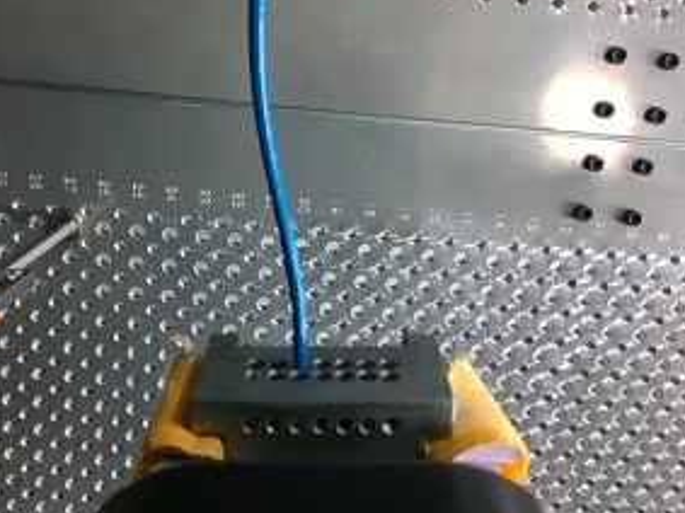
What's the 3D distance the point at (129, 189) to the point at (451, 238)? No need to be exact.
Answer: Approximately 197 millimetres.
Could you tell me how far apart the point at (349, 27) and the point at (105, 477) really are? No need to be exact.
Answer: Approximately 330 millimetres.
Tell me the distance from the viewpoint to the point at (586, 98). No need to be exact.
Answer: Approximately 430 millimetres.
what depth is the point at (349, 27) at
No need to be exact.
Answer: Approximately 413 millimetres.
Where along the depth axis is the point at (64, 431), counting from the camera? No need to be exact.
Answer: Approximately 473 millimetres.
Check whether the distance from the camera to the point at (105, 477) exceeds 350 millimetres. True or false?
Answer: True.
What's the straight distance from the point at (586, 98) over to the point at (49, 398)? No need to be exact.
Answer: Approximately 380 millimetres.
